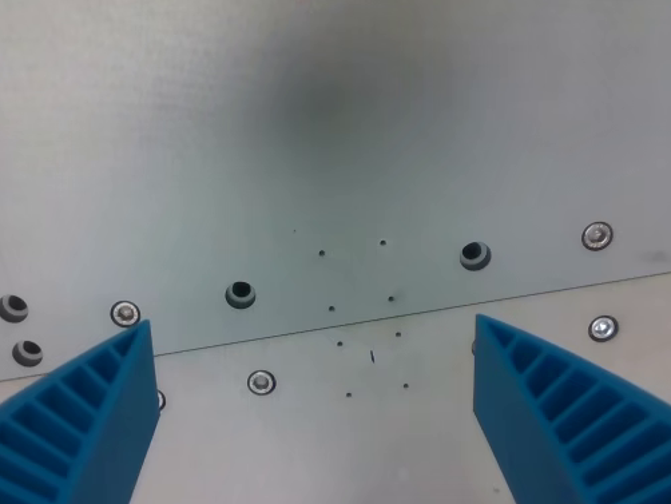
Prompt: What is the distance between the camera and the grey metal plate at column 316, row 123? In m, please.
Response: 0.435

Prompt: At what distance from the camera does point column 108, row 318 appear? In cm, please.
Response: 46.6

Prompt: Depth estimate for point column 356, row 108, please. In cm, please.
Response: 43.3

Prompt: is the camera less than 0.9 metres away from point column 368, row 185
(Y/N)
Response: Y

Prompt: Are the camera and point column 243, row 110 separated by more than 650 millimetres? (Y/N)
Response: N

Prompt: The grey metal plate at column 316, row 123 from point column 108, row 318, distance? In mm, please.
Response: 165

